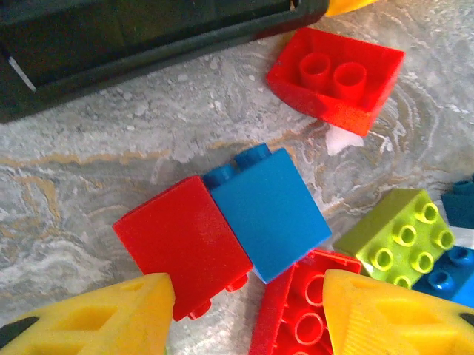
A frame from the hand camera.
Q1. To centre the two-stud red brick seen at (334,78) in the shot, which way should the camera pan, right or left?
A. right
B. left
A1. A

Q2. For someone facing the camera, would it be right to tell them the smooth red block seen at (182,240) is on their left compared to the lime brick seen at (397,237)?
A. no
B. yes
A2. A

Q3. For a person standing opposite the camera and facing it, which side of the lime brick seen at (397,237) is the blue block seen at (270,210) on from their point of view, left or right?
A. right
B. left
A3. A

Q4. Using the usual image convention with the origin at the top-left corner, which has a smaller row index: the two-stud red brick seen at (334,78) or the blue block seen at (270,210)?
A. the two-stud red brick
B. the blue block
A4. A

Q5. If the photo is trimmed a little at a time from the top, which of the two-stud red brick seen at (334,78) or the blue block seen at (270,210) gets cut off first?
A. the blue block
B. the two-stud red brick
A5. B

Q6. Reading the image from left to right, which do you come to first, the blue block seen at (270,210) or the smooth red block seen at (182,240)?
A. the smooth red block
B. the blue block
A6. A

